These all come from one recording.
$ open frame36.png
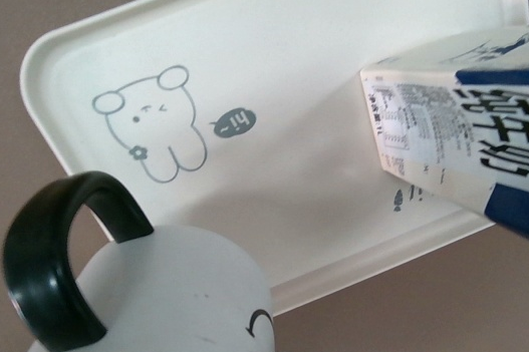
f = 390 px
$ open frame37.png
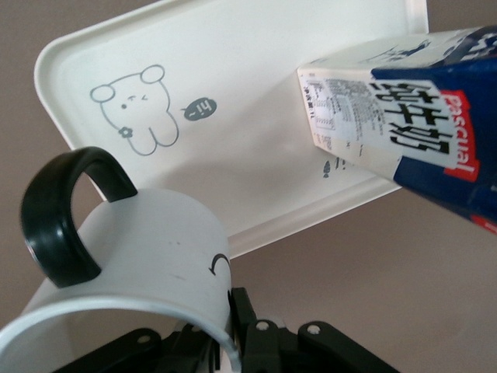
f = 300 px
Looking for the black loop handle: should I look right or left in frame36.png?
left
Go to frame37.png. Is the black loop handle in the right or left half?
left
